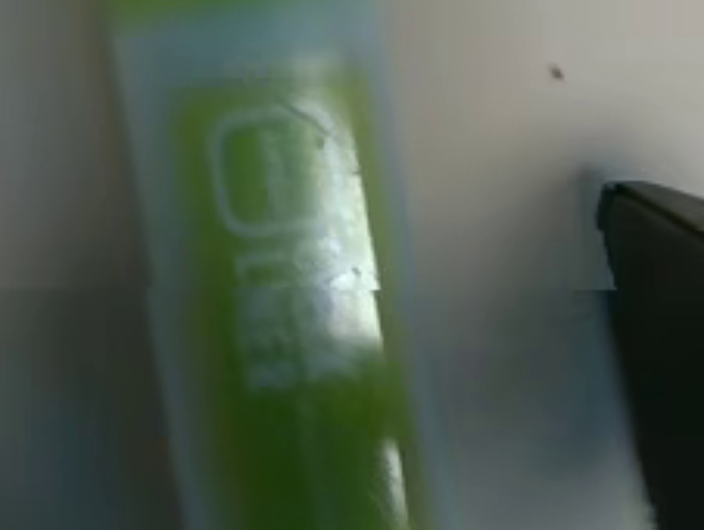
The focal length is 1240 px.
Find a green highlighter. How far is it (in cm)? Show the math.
Position in the image: (247, 45)
Endpoints: (140, 200), (390, 166)
Size in the image = sqrt((390 - 140)^2 + (200 - 166)^2) = 252 px
Real size: about 2.3 cm
Depth = focal length * real size / size in the image = 1240 * 2.3 / 252 = 11.3 cm
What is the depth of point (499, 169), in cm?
12.4
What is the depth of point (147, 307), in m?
0.125
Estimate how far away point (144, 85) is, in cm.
11.4
